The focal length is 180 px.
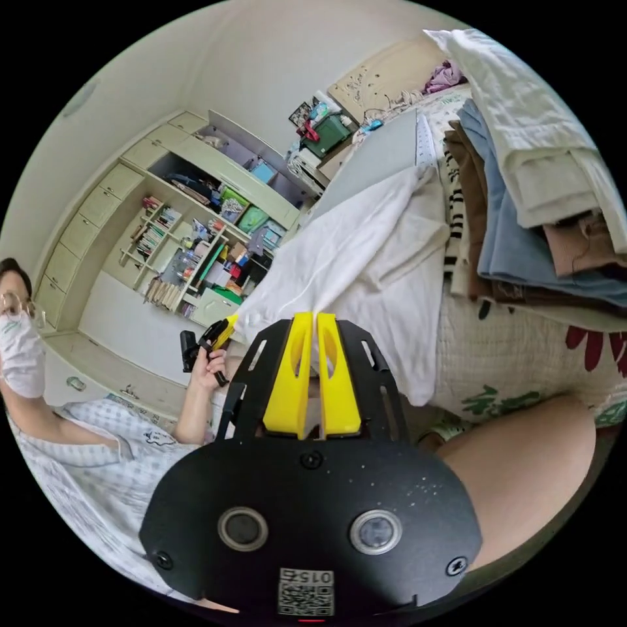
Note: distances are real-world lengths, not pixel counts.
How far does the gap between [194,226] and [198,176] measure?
790 mm

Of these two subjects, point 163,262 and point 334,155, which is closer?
point 334,155

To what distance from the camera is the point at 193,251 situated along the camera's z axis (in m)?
2.03

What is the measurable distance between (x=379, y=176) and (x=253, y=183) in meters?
2.68

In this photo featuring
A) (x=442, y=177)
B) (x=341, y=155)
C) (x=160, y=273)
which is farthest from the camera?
(x=160, y=273)

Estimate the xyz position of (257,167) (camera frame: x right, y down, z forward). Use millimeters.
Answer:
(-877, -2419, 2258)

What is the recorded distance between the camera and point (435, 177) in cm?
23.6

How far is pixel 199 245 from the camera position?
2045 mm

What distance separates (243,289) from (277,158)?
219.3 cm

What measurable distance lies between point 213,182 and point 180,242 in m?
1.02

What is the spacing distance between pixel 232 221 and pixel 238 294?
3.487 ft

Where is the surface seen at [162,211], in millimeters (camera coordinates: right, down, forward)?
(-2254, -1623, 1904)

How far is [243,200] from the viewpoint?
7.332 feet

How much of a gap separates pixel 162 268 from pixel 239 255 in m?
1.22

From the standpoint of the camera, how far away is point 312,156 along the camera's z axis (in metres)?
1.75

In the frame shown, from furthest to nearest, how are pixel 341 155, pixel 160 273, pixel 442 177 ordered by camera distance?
pixel 160 273 > pixel 341 155 > pixel 442 177

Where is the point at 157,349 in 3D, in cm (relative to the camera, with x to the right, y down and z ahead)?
(-239.1, 45.6, 219.9)

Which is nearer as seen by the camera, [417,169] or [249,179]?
[417,169]

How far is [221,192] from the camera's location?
82.48 inches

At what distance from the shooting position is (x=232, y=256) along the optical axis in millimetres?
2326

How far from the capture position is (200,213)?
2.03m

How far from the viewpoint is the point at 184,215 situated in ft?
6.92

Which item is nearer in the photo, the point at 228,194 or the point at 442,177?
the point at 442,177
